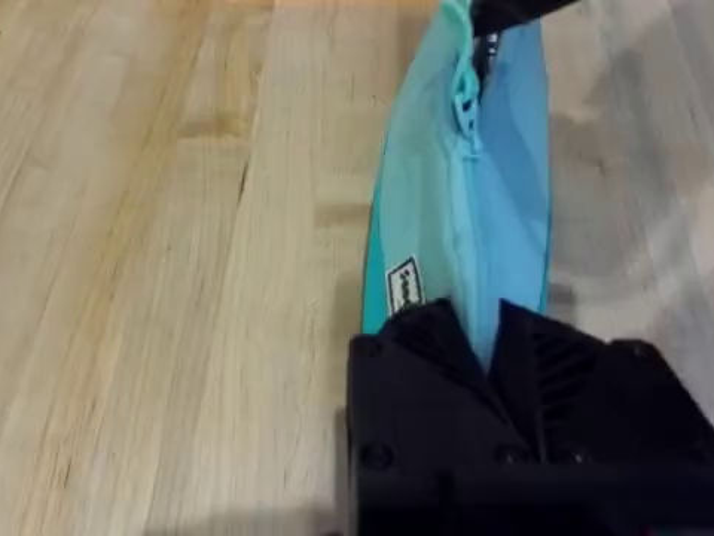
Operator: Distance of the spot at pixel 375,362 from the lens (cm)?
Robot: 13.3
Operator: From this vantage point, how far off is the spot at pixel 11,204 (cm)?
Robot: 31.0
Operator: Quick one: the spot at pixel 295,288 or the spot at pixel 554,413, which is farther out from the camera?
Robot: spot at pixel 295,288
